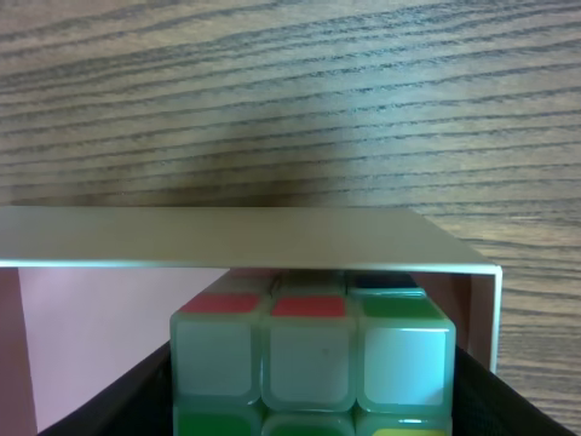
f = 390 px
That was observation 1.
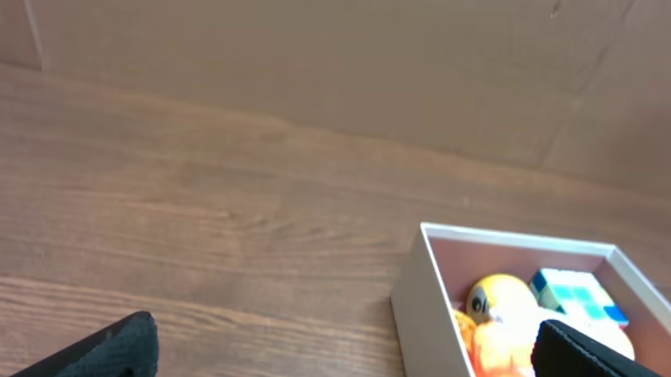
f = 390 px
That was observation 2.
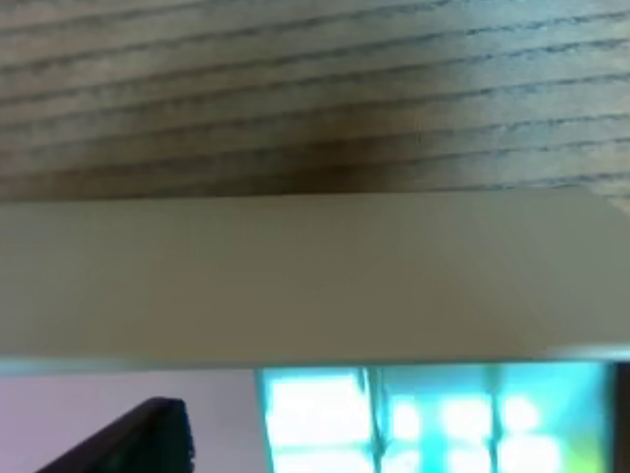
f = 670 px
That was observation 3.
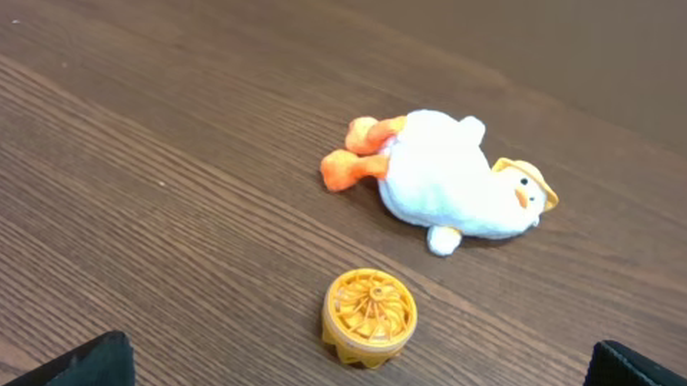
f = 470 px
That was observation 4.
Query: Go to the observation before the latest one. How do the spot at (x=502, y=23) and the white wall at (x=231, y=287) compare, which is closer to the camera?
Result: The white wall at (x=231, y=287).
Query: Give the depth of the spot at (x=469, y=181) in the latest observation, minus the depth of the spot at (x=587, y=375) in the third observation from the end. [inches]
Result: 9.3 inches.
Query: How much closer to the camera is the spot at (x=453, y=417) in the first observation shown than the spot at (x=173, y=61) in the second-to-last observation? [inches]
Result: 3.3 inches.
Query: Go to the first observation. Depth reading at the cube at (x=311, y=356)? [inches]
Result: Approx. 3.0 inches.
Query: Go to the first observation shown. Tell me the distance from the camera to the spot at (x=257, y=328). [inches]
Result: Approx. 3.0 inches.
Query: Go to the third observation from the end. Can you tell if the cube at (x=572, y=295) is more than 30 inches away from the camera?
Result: No.
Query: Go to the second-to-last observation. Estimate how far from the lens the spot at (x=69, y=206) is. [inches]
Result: Approx. 6.5 inches.
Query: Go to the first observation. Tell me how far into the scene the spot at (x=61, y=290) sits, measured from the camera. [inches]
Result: Approx. 7.7 inches.
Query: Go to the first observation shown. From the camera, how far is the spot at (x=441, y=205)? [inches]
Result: Approx. 7.0 inches.
